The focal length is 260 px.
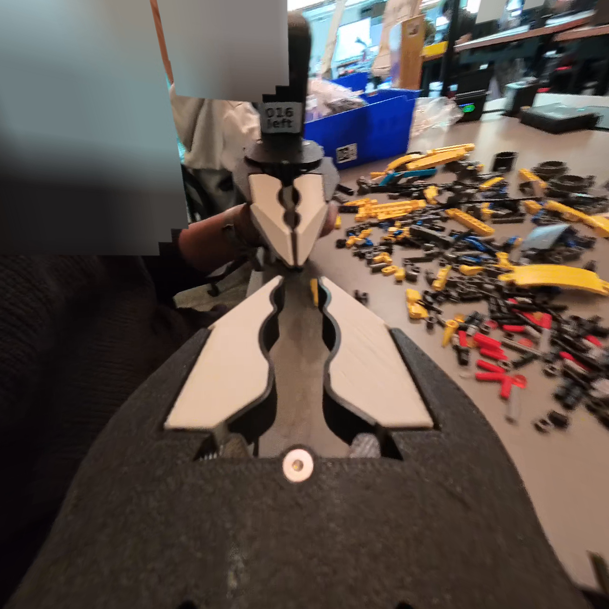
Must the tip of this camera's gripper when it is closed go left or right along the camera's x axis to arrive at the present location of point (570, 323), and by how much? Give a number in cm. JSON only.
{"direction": "right", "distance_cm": 19.2}

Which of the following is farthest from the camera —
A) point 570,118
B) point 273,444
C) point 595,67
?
point 595,67

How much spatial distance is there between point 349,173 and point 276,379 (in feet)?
1.576

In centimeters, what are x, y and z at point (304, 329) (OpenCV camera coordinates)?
(0.0, 2.3, 24.1)

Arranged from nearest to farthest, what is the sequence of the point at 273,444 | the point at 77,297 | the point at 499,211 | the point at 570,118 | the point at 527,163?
the point at 273,444
the point at 77,297
the point at 499,211
the point at 527,163
the point at 570,118

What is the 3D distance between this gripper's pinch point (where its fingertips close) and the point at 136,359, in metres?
0.187

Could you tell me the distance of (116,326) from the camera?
234 millimetres

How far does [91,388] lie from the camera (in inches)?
7.41

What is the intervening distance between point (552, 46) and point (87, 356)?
111.39 inches

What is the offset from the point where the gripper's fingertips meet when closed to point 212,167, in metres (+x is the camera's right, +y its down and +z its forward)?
(-0.356, -0.517, 0.841)

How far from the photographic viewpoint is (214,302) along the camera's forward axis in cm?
158.5

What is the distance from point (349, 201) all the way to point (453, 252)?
221 mm

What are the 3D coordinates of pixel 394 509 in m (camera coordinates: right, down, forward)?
(0.016, 0.037, 0.046)

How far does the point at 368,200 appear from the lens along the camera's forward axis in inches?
15.76

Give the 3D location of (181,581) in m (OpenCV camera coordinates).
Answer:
(-0.019, 0.042, 0.039)

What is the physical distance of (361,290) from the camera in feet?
0.864

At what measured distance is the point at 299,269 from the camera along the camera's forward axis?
310mm

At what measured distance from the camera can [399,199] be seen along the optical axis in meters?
0.398

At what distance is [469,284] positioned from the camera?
0.229m

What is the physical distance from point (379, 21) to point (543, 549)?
6765 mm

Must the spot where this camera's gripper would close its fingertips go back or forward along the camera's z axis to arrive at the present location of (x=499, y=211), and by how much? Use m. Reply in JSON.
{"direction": "forward", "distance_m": 0.150}

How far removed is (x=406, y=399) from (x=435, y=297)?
185 millimetres

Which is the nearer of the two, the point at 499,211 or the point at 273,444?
the point at 273,444

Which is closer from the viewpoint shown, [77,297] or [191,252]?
[77,297]

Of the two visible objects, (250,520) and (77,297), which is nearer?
(250,520)

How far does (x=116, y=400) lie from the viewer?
20.9 cm

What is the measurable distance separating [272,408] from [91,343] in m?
0.200
